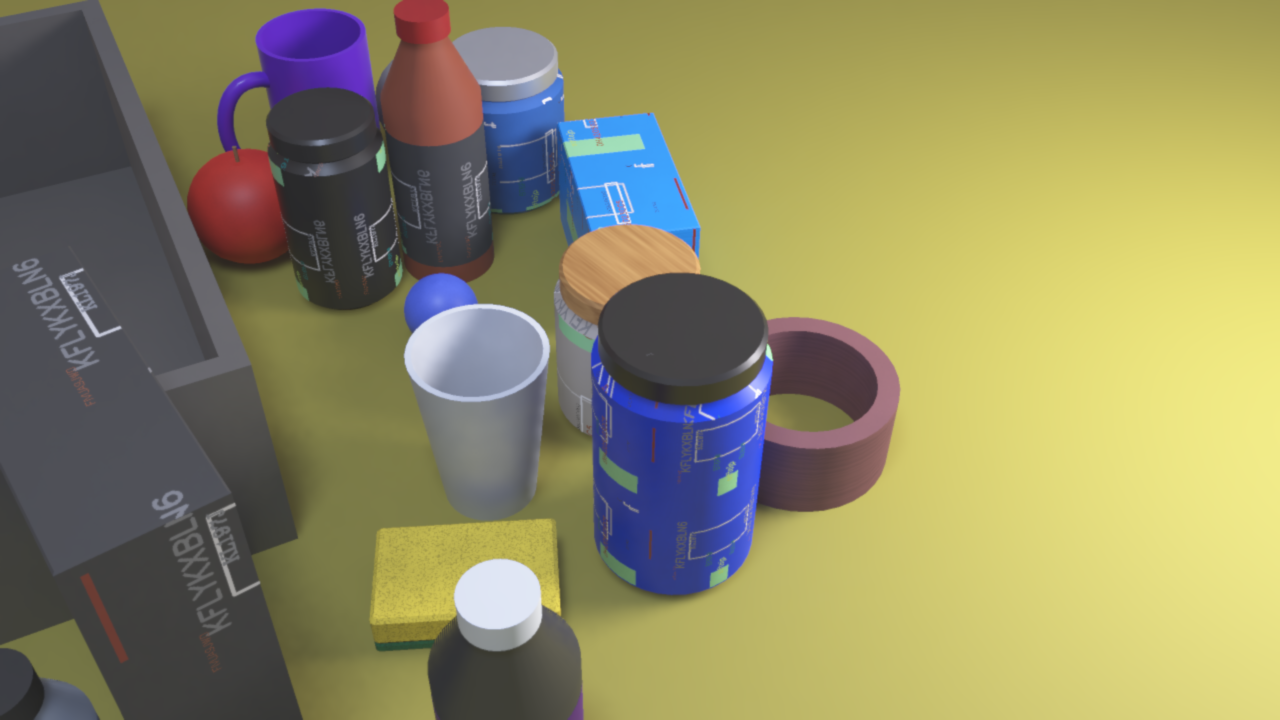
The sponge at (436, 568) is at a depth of 0.59 m.
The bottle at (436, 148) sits 0.71 m from the camera.
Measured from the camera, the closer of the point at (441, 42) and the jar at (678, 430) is the jar at (678, 430).
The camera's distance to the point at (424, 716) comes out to 0.56 m.
